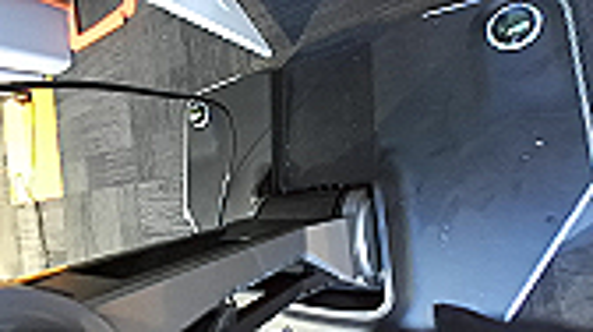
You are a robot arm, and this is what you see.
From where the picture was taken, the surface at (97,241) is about 4 feet away.
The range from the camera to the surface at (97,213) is 4 feet.
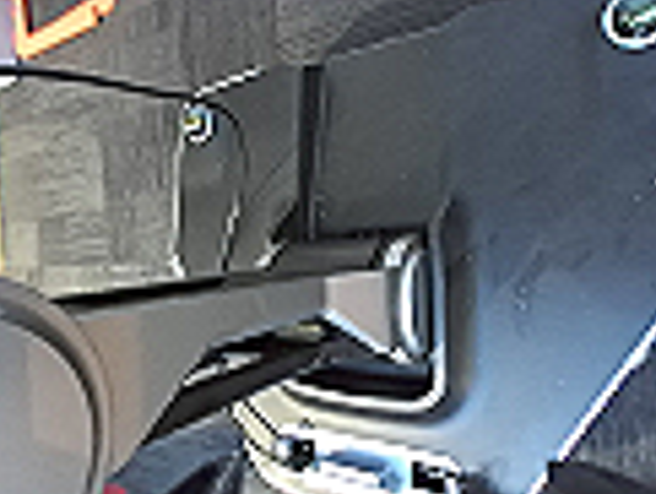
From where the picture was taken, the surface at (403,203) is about 2 feet away.
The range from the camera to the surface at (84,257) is 4 feet.
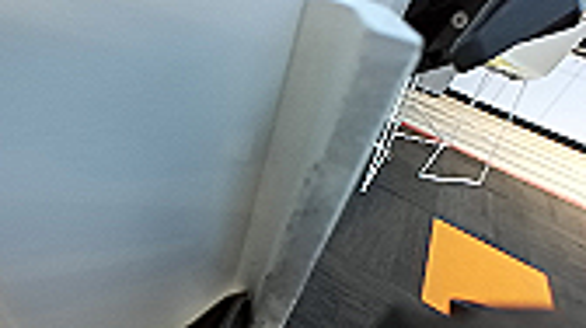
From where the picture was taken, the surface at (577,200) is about 8 feet away.
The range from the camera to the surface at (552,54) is 5 feet.
